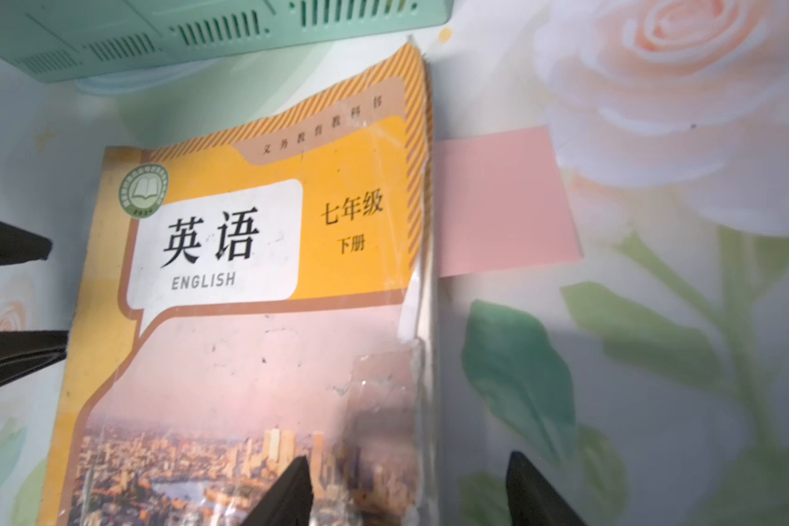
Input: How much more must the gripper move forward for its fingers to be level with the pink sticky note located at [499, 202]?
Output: Something like 57 millimetres.
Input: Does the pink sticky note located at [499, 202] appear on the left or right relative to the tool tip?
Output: Easy: right.
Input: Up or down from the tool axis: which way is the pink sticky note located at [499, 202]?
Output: Move the gripper up.
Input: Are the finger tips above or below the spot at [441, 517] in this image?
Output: The finger tips appear above the spot at [441, 517] in the image.
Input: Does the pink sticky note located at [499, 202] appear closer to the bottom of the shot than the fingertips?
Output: No.
